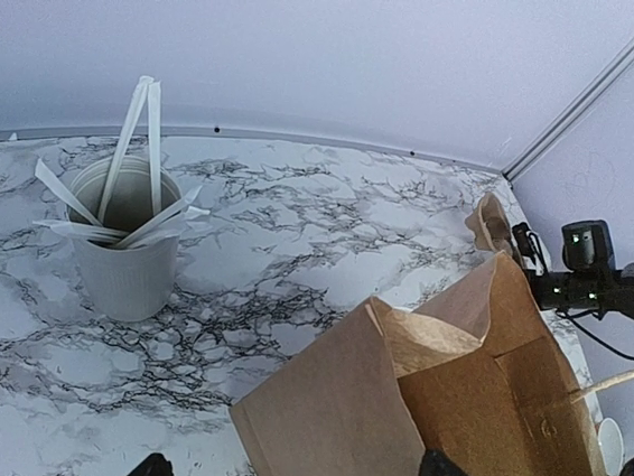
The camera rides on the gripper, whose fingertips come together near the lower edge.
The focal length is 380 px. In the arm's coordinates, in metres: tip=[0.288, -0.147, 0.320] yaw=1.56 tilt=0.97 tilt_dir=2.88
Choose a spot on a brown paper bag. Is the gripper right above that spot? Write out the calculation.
Brown paper bag: at (467, 378)
Where the gripper would land: (197, 464)
Offset right in the image ≈ 0.125 m
Offset up in the image ≈ 0.043 m
Image right, in the arm's axes = (cos(yaw), sin(yaw)) = (cos(1.56), sin(1.56)) = (0.011, 1.000)
Image up, in the arm's axes = (-sin(yaw), cos(yaw)) = (-1.000, 0.011)
Move = offset right * image right + offset up * image up = 0.125 * (0.011, 1.000) + 0.043 * (-1.000, 0.011) = (-0.042, 0.125) m
Target = tip + move = (0.288, -0.147) + (-0.042, 0.125) = (0.246, -0.022) m
Distance to move = sqrt((-0.042)^2 + 0.125^2) = 0.132 m
Lined up (within 0.02 m)? 0.132 >= 0.02, so no
